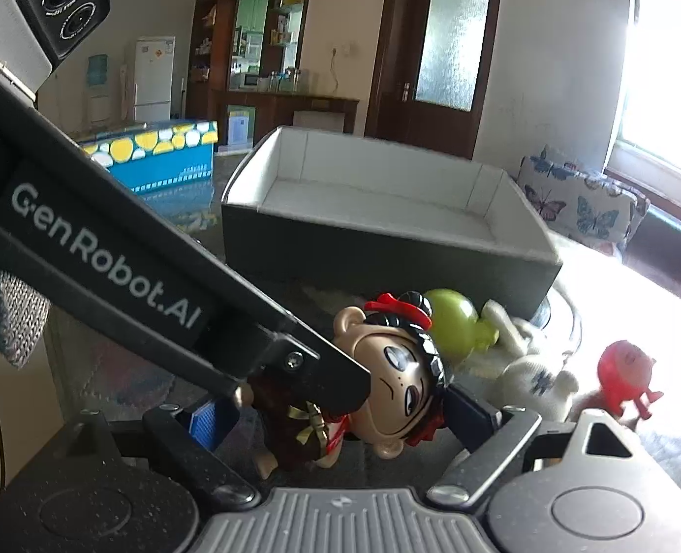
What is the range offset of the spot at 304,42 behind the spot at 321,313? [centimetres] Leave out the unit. 228
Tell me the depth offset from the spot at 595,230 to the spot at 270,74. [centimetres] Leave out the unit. 119
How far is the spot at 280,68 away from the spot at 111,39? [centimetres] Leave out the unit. 205
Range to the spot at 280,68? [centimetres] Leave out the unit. 296
